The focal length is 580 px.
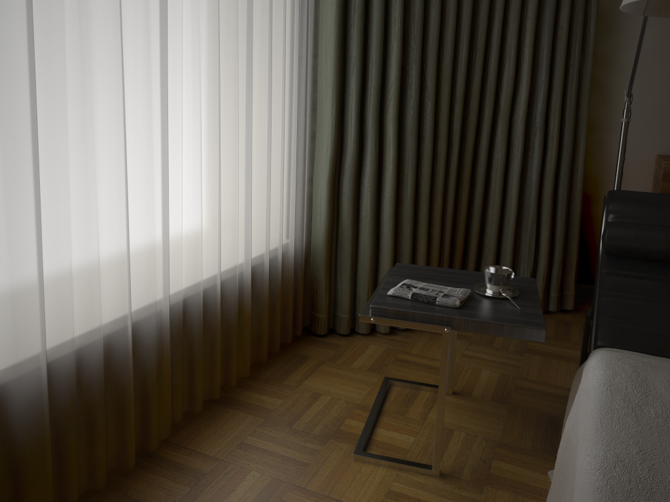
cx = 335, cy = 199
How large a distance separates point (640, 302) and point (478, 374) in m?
0.72

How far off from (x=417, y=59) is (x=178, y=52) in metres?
1.25

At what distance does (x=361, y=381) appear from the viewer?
2372 mm

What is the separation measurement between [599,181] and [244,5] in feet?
7.56

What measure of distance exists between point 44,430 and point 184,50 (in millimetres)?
1132

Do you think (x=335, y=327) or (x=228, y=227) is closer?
(x=228, y=227)

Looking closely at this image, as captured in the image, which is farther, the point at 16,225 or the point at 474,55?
the point at 474,55

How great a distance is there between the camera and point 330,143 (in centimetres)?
260

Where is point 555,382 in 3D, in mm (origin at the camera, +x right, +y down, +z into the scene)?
(925, 770, 2429)

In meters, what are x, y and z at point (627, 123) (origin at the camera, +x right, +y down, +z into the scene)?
(1.31, -0.34, 2.58)

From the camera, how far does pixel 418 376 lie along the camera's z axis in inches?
95.6

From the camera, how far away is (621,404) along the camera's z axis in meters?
1.32

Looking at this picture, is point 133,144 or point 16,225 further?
point 133,144

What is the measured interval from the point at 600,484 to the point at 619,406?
0.21 metres

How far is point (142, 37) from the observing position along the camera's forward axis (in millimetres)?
1596

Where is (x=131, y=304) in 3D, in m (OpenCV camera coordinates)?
(-0.58, 0.30, 1.64)

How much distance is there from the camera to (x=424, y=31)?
8.84 ft

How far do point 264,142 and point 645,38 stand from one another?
2.22 metres

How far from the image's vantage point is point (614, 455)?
1.22 meters

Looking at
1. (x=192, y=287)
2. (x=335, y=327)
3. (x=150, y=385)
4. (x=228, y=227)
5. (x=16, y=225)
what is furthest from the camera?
(x=335, y=327)

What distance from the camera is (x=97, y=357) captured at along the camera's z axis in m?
1.56

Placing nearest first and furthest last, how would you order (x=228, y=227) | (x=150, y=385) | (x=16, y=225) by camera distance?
(x=16, y=225) → (x=150, y=385) → (x=228, y=227)

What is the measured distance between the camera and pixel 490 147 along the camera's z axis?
3024 millimetres
